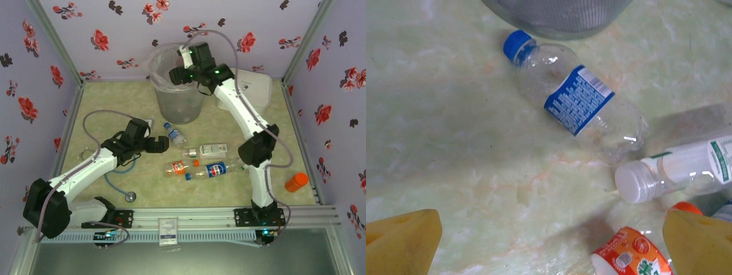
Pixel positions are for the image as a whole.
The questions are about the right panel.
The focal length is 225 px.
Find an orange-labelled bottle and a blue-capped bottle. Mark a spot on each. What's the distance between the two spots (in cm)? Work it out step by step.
Orange-labelled bottle: pixel (632, 255), depth ≈ 18.3 cm
Blue-capped bottle: pixel (577, 103), depth ≈ 19.0 cm
Gap across the image ≈ 13.3 cm
Depth gap = 19.0 − 18.3 = 0.7 cm
Straight-line distance = √(gap across the image² + depth gap²) = √(13.3² + 0.7²) = 13.3 cm
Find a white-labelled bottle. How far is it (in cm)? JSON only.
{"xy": [677, 169], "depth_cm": 22.3}
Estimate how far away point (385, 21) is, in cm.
20.8
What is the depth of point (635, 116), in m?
0.193
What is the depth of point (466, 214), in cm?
19.7
